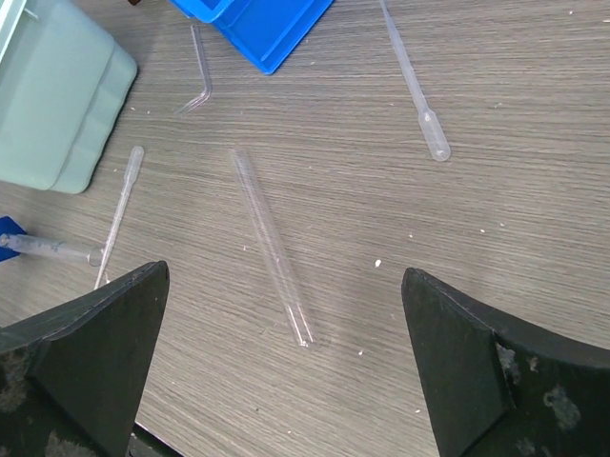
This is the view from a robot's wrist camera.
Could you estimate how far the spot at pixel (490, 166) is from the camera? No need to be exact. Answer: Close to 27 centimeters.
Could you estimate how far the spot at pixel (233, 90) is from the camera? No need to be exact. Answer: Close to 39 centimeters.
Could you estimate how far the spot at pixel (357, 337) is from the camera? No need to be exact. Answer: Close to 28 centimeters.
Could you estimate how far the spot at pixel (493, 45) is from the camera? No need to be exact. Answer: Close to 29 centimeters.
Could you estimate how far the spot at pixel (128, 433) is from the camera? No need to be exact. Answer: Close to 12 centimeters.
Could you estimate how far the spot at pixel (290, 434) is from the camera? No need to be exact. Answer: Close to 29 centimeters.
